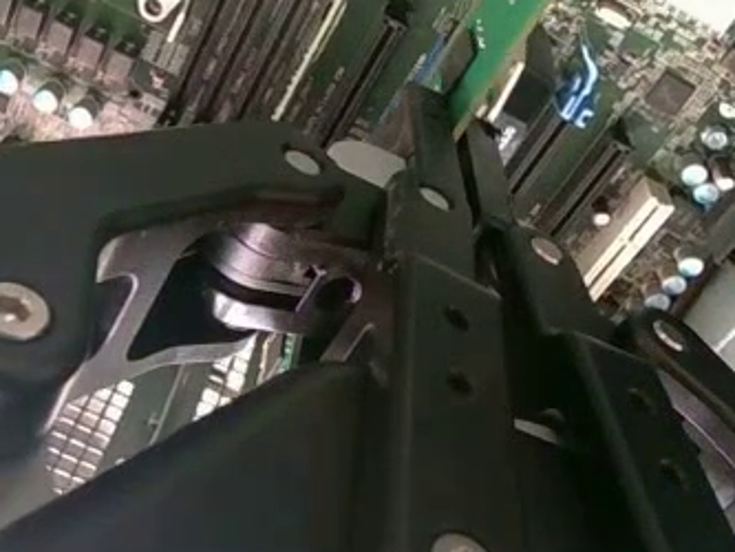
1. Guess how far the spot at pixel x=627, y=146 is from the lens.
Its depth is about 27.0 cm.
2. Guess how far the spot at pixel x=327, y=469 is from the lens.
Its depth is about 8.0 cm.
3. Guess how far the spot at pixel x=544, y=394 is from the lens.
Its depth is about 10.7 cm.
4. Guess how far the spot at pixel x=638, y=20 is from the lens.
Its depth is about 25.5 cm.
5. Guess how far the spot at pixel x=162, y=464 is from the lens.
Its depth is about 7.3 cm.
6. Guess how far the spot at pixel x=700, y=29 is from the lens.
Its depth is about 25.5 cm.
